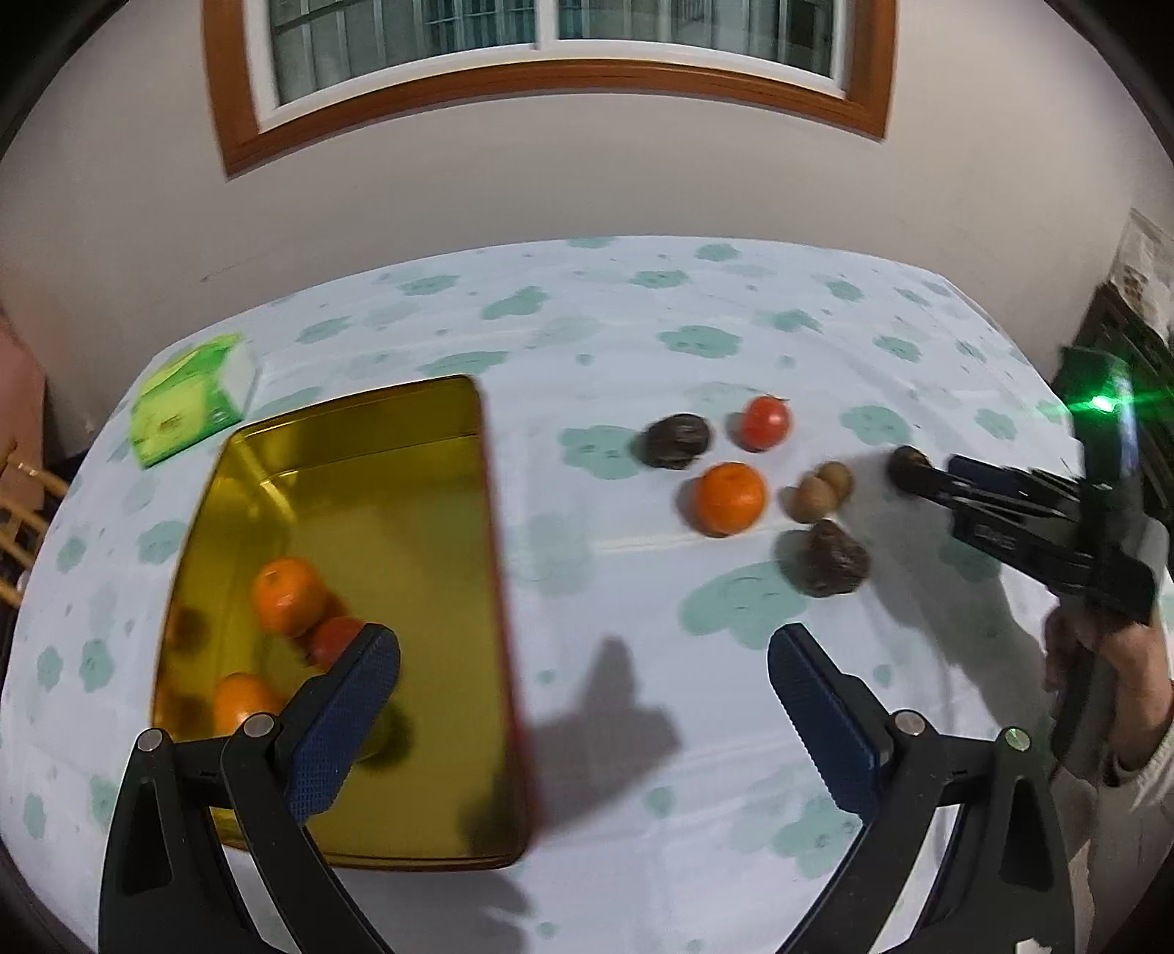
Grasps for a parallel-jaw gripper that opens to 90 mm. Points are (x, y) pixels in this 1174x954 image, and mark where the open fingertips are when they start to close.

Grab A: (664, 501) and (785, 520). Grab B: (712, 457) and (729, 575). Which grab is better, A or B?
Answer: A

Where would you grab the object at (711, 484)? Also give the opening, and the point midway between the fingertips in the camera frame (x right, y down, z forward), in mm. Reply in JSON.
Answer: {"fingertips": [[674, 490], [777, 531]], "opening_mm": 60, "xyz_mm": [75, 6, 233]}

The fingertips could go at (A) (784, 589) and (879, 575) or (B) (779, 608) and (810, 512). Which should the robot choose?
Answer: A

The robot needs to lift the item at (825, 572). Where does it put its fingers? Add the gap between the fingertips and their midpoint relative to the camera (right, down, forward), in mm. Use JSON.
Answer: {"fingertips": [[763, 562], [887, 579]], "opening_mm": 76, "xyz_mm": [126, 37, 207]}

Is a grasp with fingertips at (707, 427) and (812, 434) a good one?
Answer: Yes

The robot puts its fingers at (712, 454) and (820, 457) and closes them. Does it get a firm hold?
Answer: No

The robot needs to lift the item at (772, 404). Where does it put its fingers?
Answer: [[704, 423], [817, 442]]

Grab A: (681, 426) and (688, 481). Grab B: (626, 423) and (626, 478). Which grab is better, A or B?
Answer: A

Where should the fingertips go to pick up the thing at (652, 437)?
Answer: [[607, 462], [742, 447]]

